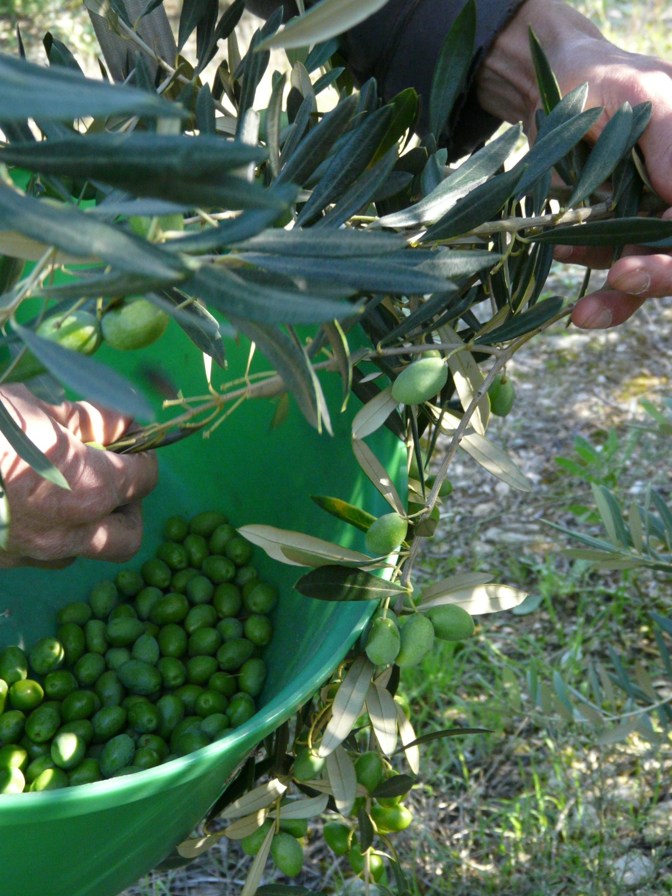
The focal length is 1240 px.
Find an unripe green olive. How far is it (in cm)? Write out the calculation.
Location: (420, 381)
Edge pixels: (393, 398), (445, 365)
Span in the image = sqrt((445 - 393)^2 + (398 - 365)^2) = 62 px
True span ≈ 2.4 cm
Distance = focal length * true span / span in the image = 1240 * 2.4 / 62 = 48.0 cm
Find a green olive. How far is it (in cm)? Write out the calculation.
Location: (133, 325)
Edge pixels: (104, 333), (168, 314)
Span in the image = sqrt((168 - 104)^2 + (333 - 314)^2) = 67 px
True span ≈ 2.0 cm
Distance = focal length * true span / span in the image = 1240 * 2.0 / 67 = 37.0 cm
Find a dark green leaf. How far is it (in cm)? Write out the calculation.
Location: (351, 272)
Edge pixels: (240, 256), (445, 285)
Span in the image = sqrt((445 - 240)^2 + (285 - 256)^2) = 207 px
True span ≈ 6.3 cm
Distance = focal length * true span / span in the image = 1240 * 6.3 / 207 = 37.7 cm
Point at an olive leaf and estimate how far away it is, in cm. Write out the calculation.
Location: (301, 546)
Edge pixels: (238, 530), (380, 581)
Span in the image = sqrt((380 - 238)^2 + (581 - 530)^2) = 151 px
True span ≈ 6.4 cm
Distance = focal length * true span / span in the image = 1240 * 6.4 / 151 = 52.6 cm
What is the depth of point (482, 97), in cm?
67.2
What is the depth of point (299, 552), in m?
0.514
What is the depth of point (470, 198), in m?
0.441
